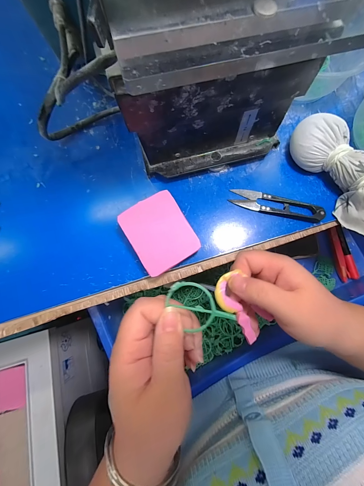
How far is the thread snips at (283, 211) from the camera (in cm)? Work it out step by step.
Edge pixels: (231, 192), (325, 212)
Real size ≈ 10.7 cm
Size in the image = √((325 − 231)² + (212 − 192)²) = 96 px
Focal length ≈ 220 px
Distance from the camera = focal length × real size / size in the image = 220 × 10.7 / 96 = 24.5 cm
